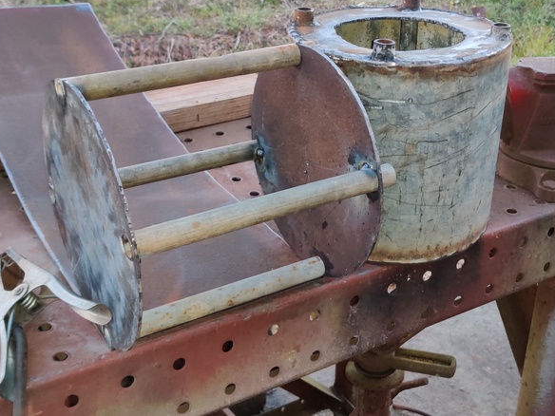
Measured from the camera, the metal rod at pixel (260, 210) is 92.7 cm away.
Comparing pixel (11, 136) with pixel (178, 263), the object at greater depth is pixel (11, 136).
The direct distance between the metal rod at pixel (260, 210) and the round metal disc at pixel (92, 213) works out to 16.4 cm.
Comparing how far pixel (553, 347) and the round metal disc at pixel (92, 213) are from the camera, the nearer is the round metal disc at pixel (92, 213).
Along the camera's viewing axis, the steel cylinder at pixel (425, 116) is 102.3 cm out.
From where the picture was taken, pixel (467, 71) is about 101.9 cm away.
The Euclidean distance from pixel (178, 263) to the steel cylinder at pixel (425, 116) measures 32.5 cm.
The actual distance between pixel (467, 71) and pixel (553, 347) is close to 57.2 cm.
